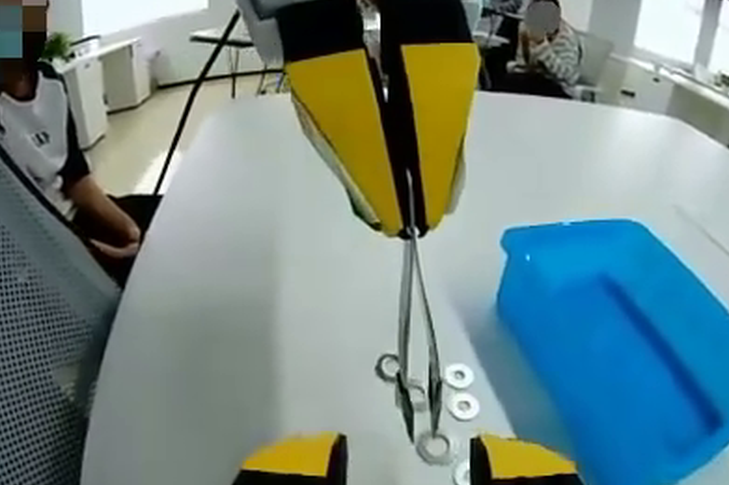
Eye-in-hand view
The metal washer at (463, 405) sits 19.2 cm from the camera.
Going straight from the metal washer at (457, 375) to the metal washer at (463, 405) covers 1.9 cm.
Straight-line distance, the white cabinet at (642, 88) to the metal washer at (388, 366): 347.8 cm.
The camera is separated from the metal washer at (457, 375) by 20.7 cm.
